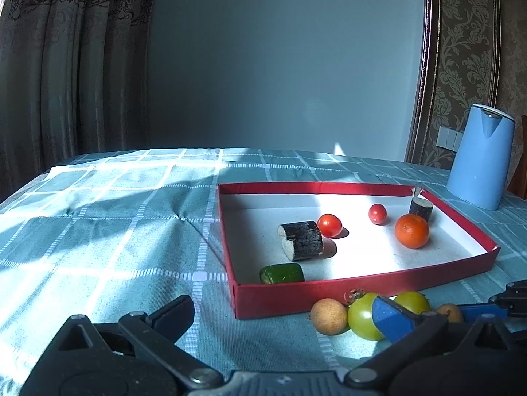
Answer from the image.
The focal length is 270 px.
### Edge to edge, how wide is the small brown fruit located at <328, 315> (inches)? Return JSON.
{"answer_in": 1.0}

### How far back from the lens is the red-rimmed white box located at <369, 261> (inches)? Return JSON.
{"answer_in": 10.6}

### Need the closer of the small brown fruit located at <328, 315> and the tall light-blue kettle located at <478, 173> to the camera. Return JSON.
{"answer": "small brown fruit"}

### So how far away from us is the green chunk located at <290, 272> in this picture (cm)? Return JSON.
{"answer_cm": 19.3}

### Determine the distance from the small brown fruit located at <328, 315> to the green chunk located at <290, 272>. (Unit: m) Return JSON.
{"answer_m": 0.041}

